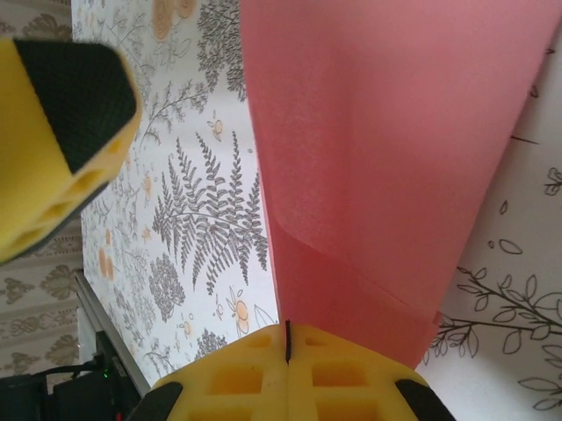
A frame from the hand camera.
How much extra depth does pixel [177, 189] have over pixel [400, 226] in centimeters?
Answer: 13.5 cm.
How much extra depth does the pink paper near [378, 131] have over pixel [255, 335] in centimeters?
Answer: 2.4 cm.
Give me the range from the camera to pixel [394, 196]. In centimeters, please.
Answer: 10.3 cm.
how far away is pixel [414, 14] from pixel [394, 196]
In centimeters, please.
Answer: 5.1 cm.
What's the distance to pixel [494, 163] from the camera position in centimeters?
Answer: 8.3 cm.
I want to know how far pixel [414, 14] is from the camera. In centimeters, please.
Answer: 9.3 cm.
Along the viewing direction, how far away is pixel [495, 367] in centimeters?
Answer: 8.8 cm.
